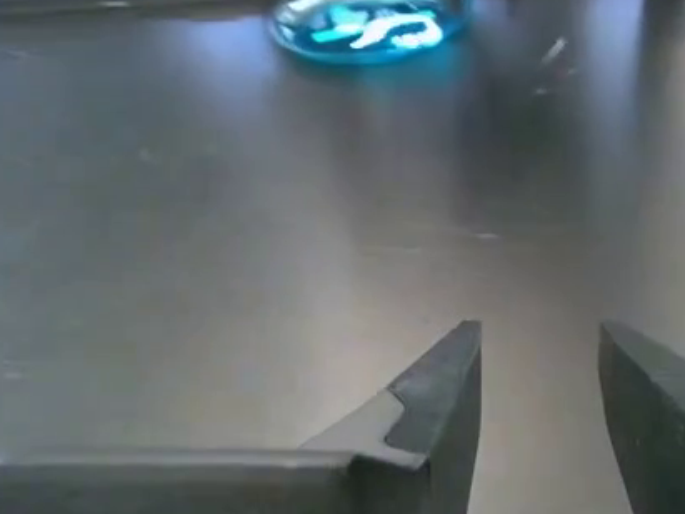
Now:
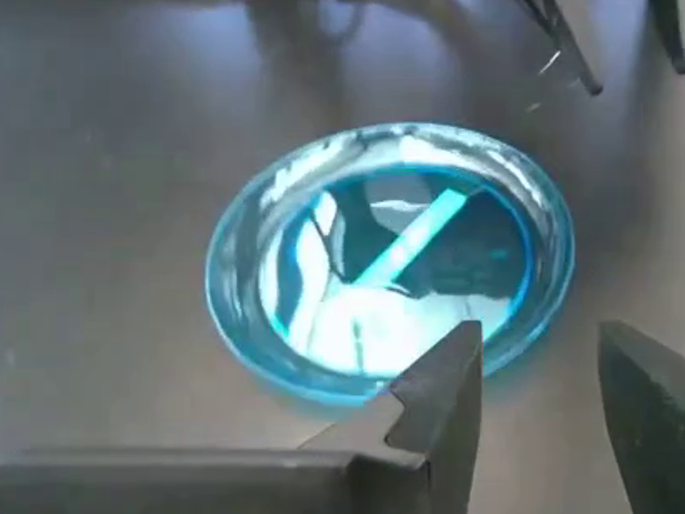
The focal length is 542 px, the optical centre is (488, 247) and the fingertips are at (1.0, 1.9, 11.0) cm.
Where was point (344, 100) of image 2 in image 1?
[359, 97]
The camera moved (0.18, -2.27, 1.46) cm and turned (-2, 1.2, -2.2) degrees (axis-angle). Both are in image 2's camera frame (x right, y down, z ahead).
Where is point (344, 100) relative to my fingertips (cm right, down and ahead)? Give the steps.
Match in image 1: (359, 97)
Lens distortion: small
Without the rotation = (359, 97) rotated by (2, -1.2, 2.2) degrees = (352, 70)
Shift in y = 70 - 100 = -30 px
Pixels from centre = 70 - 247 = -177 px
Depth = (focal length · move down - pixels from centre · move ahead) / shift = (542 · (-2.27) - (-177) · 1.46) / (-30) = (-1230.34 - (-258.42)) / (-30) = -971.92 / (-30) = 32.4 cm
Right of the camera = (x - centre x) · depth / focal length = (344 - 488) · 32.4 / 542 = -8.6 cm
Down from the camera = (y - centre y) · depth / focal length = (100 - 247) · 32.4 / 542 = -8.8 cm
From the fingertips = (right, down, depth) - fingertips = (-8.6, -8.8, 32.4) - (1.0, 1.9, 11.0) = (-9.6, -10.7, 21.4) cm
If I closed now, would that point be between the fingertips? no
